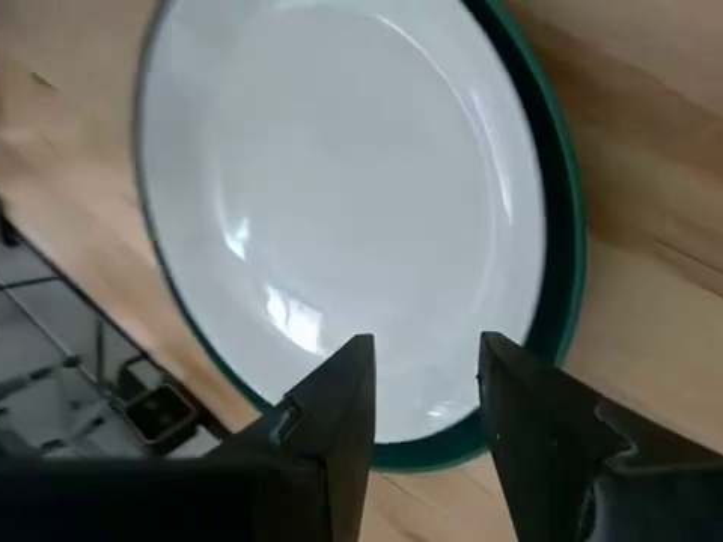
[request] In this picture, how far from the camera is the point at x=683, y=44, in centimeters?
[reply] approx. 14.6 cm
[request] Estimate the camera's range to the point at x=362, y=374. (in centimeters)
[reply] approx. 8.0 cm
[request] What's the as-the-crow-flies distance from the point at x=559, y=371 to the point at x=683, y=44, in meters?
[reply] approx. 0.130 m
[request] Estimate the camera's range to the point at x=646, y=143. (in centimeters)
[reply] approx. 16.0 cm
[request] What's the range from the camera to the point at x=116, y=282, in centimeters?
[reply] approx. 43.4 cm
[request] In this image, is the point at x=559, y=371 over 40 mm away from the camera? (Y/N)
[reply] Y
